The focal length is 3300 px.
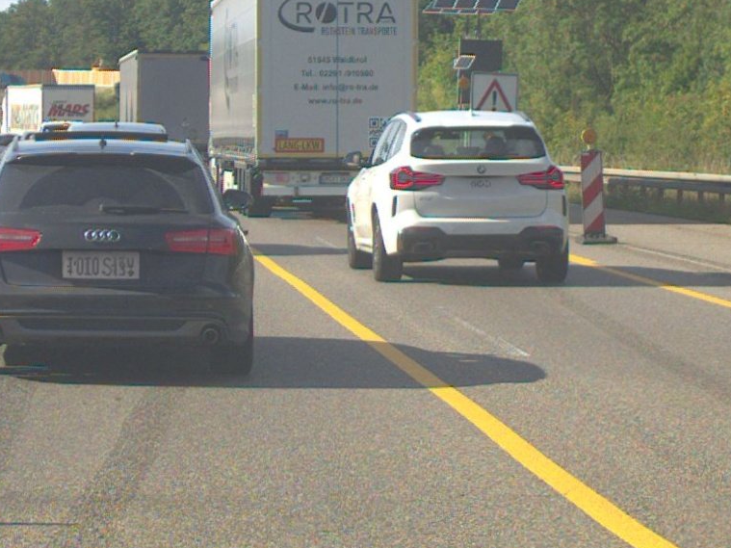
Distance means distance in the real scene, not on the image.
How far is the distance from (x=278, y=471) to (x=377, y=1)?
37.4 metres

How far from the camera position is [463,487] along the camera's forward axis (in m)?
14.1

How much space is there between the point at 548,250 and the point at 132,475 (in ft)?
56.8

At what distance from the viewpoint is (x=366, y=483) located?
562 inches

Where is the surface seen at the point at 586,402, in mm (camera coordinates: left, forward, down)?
(-1221, 18464, 707)

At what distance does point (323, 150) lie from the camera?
5167cm

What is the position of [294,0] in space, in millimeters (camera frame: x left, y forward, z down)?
(1106, 51227, -4216)

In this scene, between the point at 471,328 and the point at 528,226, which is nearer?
the point at 471,328

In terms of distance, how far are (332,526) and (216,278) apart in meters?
6.35

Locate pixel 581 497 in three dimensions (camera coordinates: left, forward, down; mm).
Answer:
(-883, 13705, 913)

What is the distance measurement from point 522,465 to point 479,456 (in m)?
0.55

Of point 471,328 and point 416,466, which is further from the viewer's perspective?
point 471,328

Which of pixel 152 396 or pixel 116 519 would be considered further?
pixel 152 396

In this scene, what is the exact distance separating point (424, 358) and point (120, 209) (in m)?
3.54

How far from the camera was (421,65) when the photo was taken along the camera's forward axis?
5175 cm

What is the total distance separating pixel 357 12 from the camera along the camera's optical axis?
169 feet

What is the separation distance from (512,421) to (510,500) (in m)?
3.44

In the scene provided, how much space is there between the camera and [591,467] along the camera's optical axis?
1510cm

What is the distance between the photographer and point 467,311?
89.7ft

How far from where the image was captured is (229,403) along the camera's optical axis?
18.3 metres

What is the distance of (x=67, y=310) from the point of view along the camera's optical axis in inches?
738

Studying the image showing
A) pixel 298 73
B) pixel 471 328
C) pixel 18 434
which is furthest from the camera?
pixel 298 73

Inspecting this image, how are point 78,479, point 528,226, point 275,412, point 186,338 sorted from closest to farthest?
1. point 78,479
2. point 275,412
3. point 186,338
4. point 528,226
